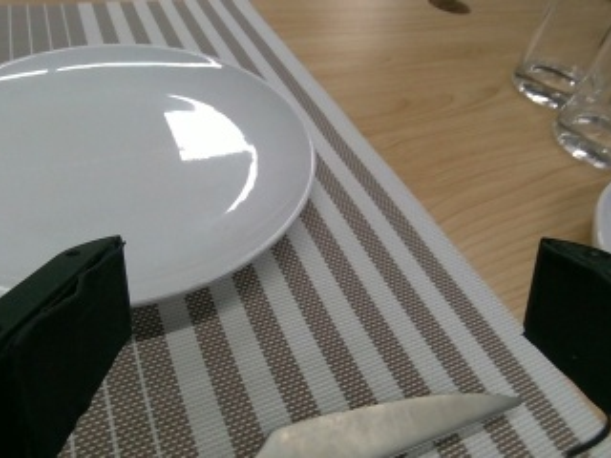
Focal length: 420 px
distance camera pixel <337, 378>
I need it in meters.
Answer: 0.165 meters
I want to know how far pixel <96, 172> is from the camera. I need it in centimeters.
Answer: 21.1 centimeters
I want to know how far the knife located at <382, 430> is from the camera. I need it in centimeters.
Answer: 14.8 centimeters
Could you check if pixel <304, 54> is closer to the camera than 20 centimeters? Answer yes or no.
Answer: no
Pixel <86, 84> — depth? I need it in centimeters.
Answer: 25.2 centimeters
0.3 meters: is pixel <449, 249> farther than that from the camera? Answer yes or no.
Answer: no
